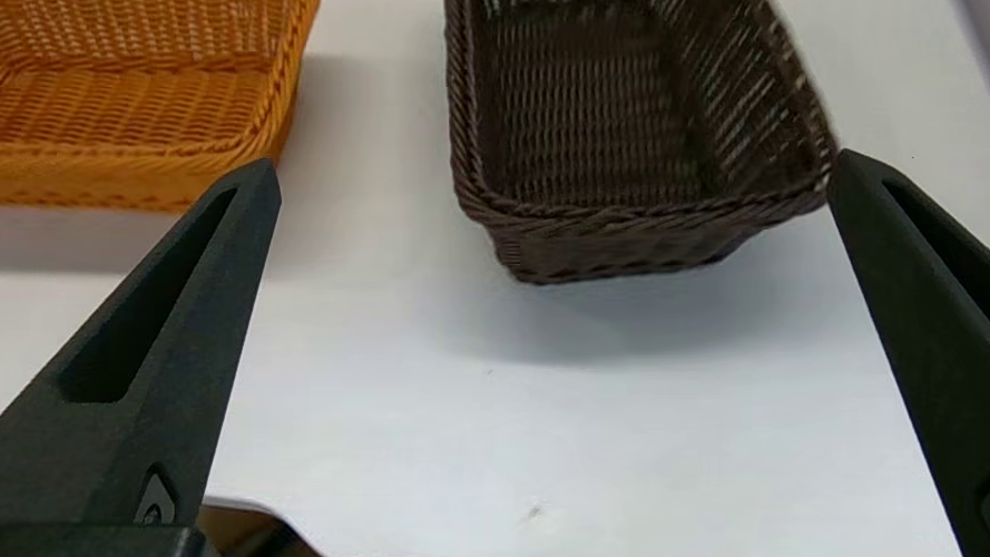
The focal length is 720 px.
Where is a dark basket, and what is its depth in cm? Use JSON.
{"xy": [645, 145], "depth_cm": 47.5}
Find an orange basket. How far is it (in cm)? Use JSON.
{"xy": [61, 81], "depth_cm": 54.6}
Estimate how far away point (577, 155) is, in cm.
47.2
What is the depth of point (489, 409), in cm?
37.8
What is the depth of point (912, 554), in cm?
32.4
